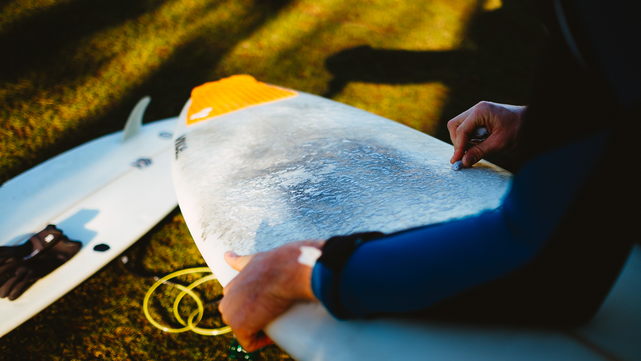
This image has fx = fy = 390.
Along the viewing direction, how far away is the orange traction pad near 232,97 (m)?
It's roughly 0.906 metres from the lens.
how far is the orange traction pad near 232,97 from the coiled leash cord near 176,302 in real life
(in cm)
Around 46.3 centimetres.
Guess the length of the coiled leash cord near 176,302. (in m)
Best guess, 0.255 metres.
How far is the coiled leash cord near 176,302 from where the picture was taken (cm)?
77.3 centimetres from the camera.
